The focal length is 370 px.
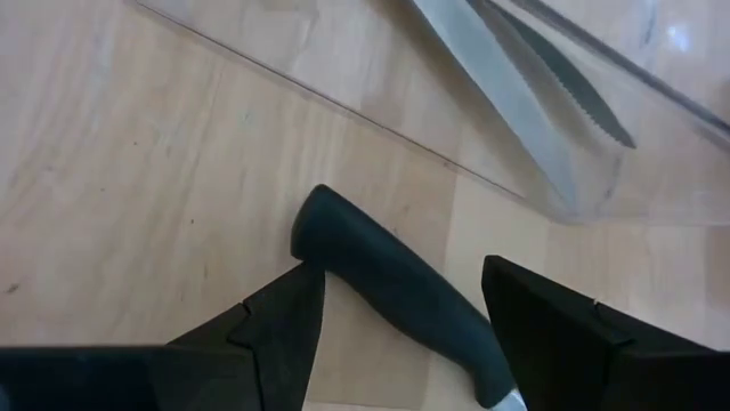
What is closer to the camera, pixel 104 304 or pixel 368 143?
pixel 104 304

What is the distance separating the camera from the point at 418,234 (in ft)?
0.49

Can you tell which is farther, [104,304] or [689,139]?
[689,139]

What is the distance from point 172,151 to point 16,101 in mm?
47

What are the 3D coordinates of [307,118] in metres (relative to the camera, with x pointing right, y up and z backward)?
(-0.023, 0.035, -0.143)

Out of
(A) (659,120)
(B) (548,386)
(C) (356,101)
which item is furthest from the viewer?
(A) (659,120)

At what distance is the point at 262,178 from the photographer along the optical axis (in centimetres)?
13.5

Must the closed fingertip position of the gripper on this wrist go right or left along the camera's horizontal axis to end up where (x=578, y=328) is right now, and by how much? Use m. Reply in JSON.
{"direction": "right", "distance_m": 0.027}

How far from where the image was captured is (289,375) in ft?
0.24

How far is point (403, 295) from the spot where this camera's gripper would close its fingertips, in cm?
2.7

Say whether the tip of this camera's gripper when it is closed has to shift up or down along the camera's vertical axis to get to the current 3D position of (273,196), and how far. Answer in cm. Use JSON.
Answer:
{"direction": "up", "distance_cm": 2.2}

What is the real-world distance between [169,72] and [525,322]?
13.7 centimetres

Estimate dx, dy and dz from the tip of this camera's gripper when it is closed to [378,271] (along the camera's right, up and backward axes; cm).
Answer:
(-0.6, -0.4, -2.1)

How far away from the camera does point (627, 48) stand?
20.5cm

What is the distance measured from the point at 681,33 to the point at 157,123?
0.951ft

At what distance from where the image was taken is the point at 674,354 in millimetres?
48

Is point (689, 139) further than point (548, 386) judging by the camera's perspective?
Yes

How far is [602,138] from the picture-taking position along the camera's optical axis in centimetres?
18.9

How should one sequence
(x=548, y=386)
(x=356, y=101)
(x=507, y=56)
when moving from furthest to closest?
(x=507, y=56), (x=356, y=101), (x=548, y=386)

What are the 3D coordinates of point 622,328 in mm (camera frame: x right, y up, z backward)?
(44, -21, -63)

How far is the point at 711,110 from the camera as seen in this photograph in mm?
219

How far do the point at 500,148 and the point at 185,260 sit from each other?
0.14 m

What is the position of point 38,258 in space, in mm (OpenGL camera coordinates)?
(-100, -16, -111)

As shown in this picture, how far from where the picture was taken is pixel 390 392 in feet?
0.45

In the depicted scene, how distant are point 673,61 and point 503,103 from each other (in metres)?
0.13

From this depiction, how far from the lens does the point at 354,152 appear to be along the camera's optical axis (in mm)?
147
